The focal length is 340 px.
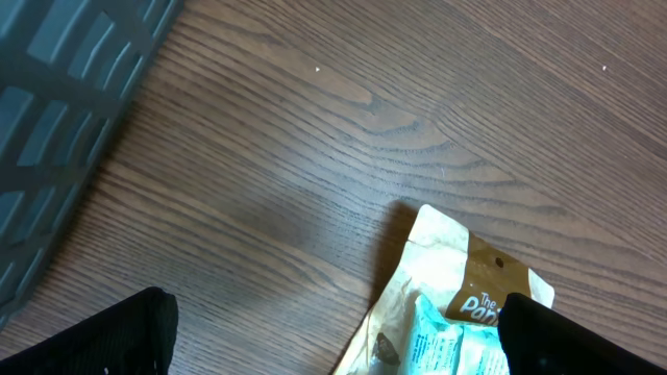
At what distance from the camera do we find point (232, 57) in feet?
0.74

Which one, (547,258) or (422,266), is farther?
(547,258)

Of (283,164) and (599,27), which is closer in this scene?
(283,164)

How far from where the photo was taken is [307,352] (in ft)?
0.79

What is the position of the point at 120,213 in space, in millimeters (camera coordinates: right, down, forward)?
(-138, 16, 217)

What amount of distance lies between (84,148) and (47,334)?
0.14 m

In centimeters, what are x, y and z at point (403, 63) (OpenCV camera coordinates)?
(5.2, -9.2, 24.8)

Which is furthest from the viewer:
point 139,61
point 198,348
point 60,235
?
point 198,348

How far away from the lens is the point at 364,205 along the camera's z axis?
0.807ft

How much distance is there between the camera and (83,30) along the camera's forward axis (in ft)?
0.39

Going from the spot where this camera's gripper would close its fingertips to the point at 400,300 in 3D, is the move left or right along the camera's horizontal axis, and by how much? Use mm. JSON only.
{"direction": "right", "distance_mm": 47}

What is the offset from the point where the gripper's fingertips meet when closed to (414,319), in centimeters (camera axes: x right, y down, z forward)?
(5.2, 5.0, 11.9)

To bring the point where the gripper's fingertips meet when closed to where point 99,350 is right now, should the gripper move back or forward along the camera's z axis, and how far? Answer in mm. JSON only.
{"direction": "back", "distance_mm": 27}

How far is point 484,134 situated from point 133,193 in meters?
0.25

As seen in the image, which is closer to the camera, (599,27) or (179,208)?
(179,208)

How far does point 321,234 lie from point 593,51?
26.9 cm

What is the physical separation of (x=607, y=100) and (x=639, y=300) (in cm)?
17.6

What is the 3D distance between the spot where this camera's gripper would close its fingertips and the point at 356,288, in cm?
15.8

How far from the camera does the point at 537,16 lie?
26.6 cm

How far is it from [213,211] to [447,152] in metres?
0.17

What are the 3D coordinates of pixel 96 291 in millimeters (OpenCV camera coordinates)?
(-153, 67, 216)

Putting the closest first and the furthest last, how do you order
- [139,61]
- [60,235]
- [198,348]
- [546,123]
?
[139,61] → [60,235] → [198,348] → [546,123]

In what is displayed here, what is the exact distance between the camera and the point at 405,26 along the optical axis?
0.25 m

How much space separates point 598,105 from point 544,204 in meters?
0.10

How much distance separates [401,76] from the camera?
0.814ft

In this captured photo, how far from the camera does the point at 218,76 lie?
0.739 feet

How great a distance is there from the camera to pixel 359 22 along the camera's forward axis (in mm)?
241
